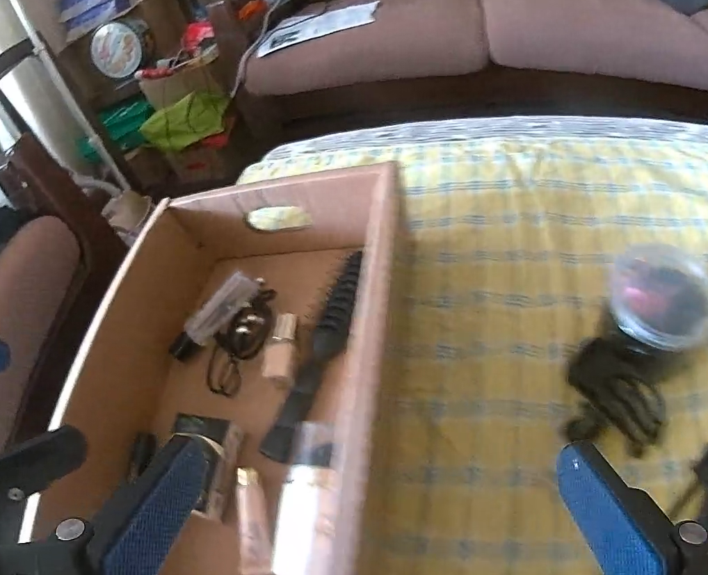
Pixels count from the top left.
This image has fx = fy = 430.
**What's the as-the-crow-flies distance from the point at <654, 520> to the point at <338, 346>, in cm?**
~27.4 centimeters

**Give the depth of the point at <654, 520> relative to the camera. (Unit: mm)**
60 millimeters from the camera.

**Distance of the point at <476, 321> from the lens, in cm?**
31.3 centimeters, roughly.

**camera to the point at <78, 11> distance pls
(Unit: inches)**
The point at <78, 11> sits about 45.4 inches away.

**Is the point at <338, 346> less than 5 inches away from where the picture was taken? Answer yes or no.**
No

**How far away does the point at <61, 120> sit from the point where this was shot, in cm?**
I'd estimate 124.9 centimeters.

